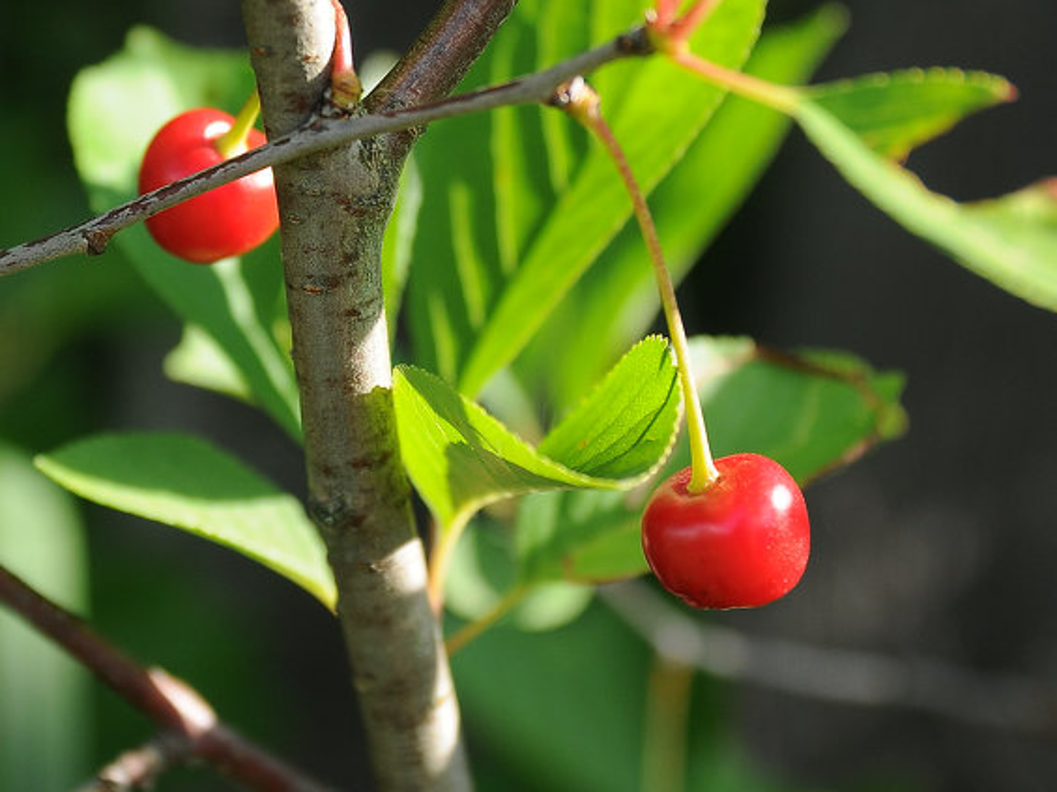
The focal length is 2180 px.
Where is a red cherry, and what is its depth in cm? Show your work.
Pixel: (726, 534)
Edge pixels: (646, 558), (805, 512)
Span in the image = √((805 - 646)² + (558 - 512)²) = 166 px
Physical span ≈ 1.6 cm
Distance = focal length · physical span / span in the image = 2180 · 1.6 / 166 = 21.0 cm
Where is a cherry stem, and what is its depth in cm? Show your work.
Pixel: (678, 336)
Edge pixels: (584, 81), (709, 485)
Span in the image = √((709 - 584)² + (485 - 81)²) = 423 px
Physical span ≈ 3.8 cm
Distance = focal length · physical span / span in the image = 2180 · 3.8 / 423 = 19.6 cm
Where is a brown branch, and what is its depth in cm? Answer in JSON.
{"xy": [109, 223], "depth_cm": 19.8}
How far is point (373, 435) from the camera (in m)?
0.212
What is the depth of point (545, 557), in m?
0.261
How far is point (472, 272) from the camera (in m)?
0.269
